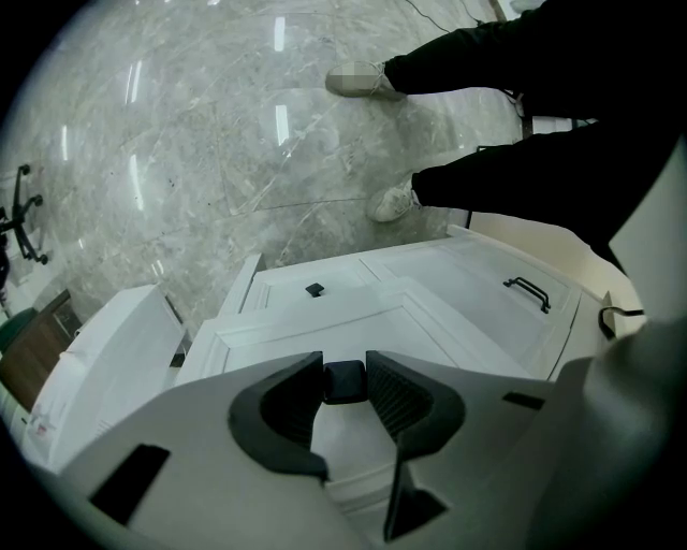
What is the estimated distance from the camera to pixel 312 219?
563mm

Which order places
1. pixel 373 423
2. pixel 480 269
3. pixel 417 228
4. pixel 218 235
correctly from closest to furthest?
pixel 373 423
pixel 480 269
pixel 218 235
pixel 417 228

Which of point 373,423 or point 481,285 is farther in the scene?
point 481,285

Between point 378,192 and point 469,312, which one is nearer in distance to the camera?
point 469,312

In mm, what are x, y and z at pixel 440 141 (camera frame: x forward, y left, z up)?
(537, -434, 595)

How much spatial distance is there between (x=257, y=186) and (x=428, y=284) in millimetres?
574

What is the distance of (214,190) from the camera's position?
412 mm

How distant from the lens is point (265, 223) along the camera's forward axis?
519 millimetres

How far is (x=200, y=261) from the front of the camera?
1.621 ft

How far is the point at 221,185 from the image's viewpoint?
41.4cm

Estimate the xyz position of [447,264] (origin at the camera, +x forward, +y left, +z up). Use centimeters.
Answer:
(39.7, -28.2, 2.6)

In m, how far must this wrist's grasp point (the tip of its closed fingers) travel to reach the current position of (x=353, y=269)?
0.31

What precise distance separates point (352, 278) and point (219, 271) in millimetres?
522

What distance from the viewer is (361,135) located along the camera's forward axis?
46.5 centimetres

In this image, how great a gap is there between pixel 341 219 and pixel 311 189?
0.15m

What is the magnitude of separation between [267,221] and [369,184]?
15.56 inches

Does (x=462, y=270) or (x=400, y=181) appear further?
(x=400, y=181)

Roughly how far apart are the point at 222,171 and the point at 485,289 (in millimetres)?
792

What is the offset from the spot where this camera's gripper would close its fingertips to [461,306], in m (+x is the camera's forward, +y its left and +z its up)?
(0.150, -0.211, -0.007)

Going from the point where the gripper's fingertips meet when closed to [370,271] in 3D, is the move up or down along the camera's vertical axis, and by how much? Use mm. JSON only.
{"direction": "up", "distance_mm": 61}

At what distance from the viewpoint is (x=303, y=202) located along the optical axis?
20.67 inches

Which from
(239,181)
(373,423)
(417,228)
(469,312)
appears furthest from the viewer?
(417,228)

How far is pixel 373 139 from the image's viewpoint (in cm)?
48.0

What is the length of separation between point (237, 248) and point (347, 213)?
1.395 ft

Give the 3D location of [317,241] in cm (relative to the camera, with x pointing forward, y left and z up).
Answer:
(60.6, 9.9, 12.6)

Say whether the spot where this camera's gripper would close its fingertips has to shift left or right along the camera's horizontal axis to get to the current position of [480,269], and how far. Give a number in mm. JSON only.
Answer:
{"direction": "right", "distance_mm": 362}

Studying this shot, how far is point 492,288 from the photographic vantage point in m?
0.28
